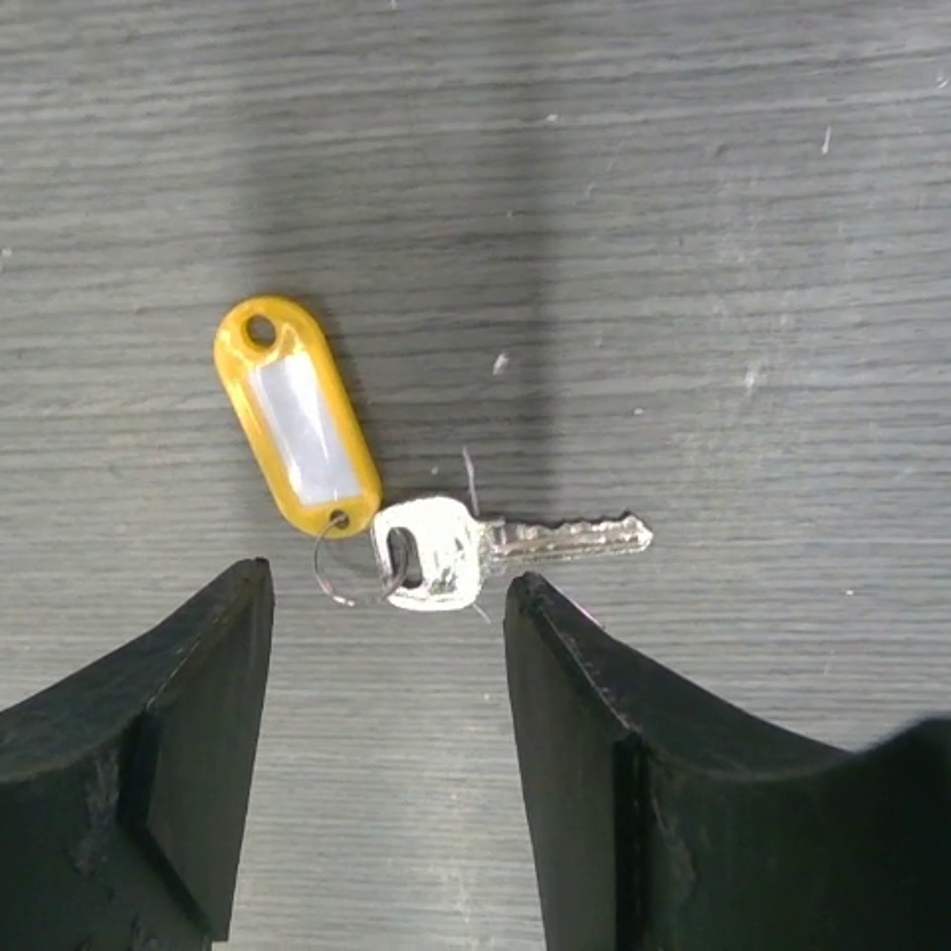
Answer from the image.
Query: If the yellow-orange tag at <274, 365> were pushed to the right in the image, would it end up nearer the photo's centre?
1: yes
2: no
Result: 1
Query: Viewing this photo on a small screen that starts at the top and scrolls down, which of the yellow-orange tag at <274, 365> or the key at <472, 549> comes into view first?
1: the yellow-orange tag
2: the key
Result: 1
Query: To wedge a folded napkin into the gap between the yellow-orange tag at <274, 365> and the key at <472, 549>, which side of the key at <472, 549> should it go against, from the camera's view: right or left?
1: right
2: left
Result: 2
